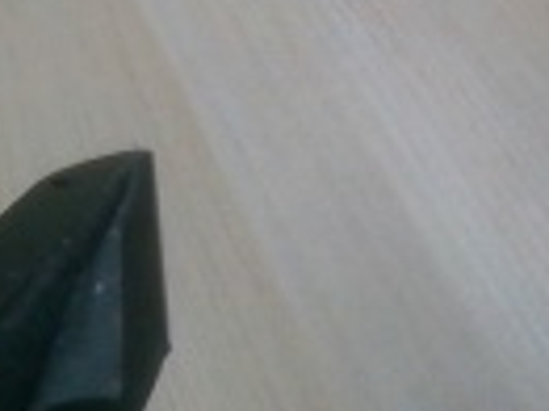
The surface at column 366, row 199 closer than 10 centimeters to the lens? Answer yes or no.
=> no
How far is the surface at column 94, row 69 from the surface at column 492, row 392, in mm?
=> Straight line: 97 millimeters.
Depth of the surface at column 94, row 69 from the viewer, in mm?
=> 182 millimeters, roughly.
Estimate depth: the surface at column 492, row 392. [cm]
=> Its depth is about 14.3 centimeters.
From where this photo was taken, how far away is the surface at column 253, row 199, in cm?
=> Roughly 16.4 centimeters.
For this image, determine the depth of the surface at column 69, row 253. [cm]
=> The camera is 8.0 centimeters from the surface at column 69, row 253.
